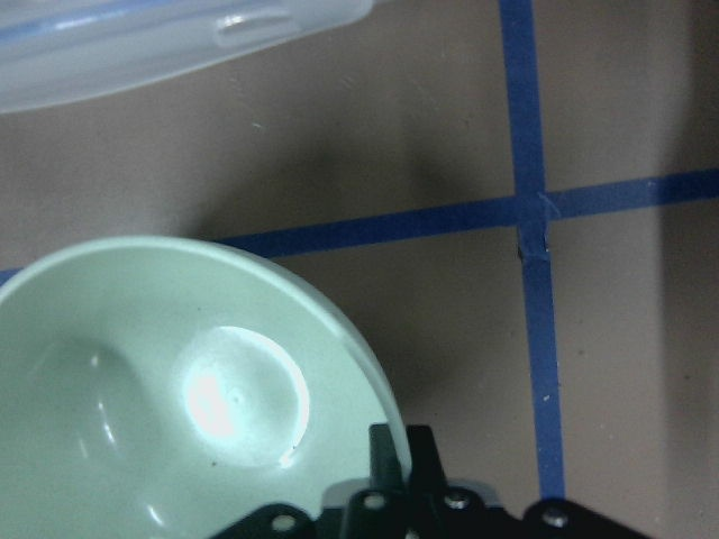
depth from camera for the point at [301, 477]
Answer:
approx. 7.9 in
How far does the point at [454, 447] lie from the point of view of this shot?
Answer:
approx. 8.3 in
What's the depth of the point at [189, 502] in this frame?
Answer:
approx. 7.9 in
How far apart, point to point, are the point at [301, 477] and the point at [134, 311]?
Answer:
approx. 3.5 in
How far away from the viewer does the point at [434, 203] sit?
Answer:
approx. 7.2 in
